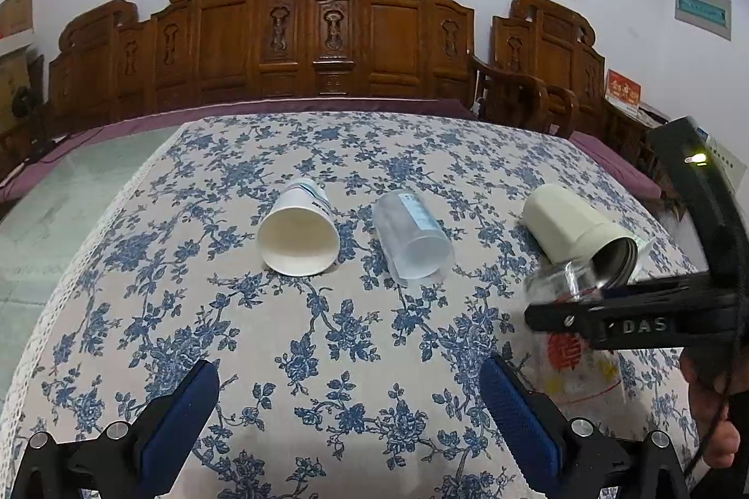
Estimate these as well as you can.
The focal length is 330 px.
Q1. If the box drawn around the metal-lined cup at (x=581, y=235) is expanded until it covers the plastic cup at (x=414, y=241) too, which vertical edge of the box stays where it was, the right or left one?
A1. right

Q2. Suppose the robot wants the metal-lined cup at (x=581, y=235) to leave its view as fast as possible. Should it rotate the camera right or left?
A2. left

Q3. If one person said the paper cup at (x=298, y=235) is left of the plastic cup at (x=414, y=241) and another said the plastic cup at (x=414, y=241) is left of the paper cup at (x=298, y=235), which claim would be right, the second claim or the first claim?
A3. the first claim

